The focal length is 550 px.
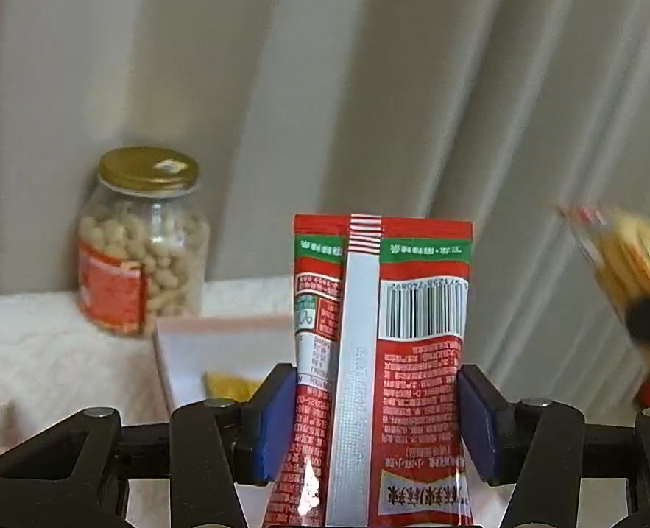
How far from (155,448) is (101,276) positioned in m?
0.386

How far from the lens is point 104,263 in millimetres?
434

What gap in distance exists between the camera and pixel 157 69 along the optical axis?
1.447ft

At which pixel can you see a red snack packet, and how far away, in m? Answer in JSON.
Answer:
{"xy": [383, 370], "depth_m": 0.126}

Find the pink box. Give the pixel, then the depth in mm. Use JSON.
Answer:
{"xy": [217, 347], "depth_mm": 434}

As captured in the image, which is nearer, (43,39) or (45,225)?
(43,39)

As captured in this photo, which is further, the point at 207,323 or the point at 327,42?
the point at 327,42

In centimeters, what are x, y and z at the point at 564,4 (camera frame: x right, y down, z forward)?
(23.3, -25.8, 47.1)

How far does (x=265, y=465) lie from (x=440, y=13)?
451 millimetres

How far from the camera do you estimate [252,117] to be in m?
0.483

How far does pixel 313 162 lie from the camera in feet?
1.818

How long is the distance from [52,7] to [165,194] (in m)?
0.177

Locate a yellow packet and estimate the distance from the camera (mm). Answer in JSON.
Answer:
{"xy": [233, 385], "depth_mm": 433}

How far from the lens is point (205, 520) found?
67mm

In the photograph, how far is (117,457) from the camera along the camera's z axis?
0.083 meters

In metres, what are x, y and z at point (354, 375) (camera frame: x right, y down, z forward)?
(0.007, 0.026, 0.126)

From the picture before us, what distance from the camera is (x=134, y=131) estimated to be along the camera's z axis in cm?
46.6

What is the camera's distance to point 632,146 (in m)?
0.645

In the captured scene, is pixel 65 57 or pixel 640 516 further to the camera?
pixel 65 57

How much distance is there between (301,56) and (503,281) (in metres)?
0.386
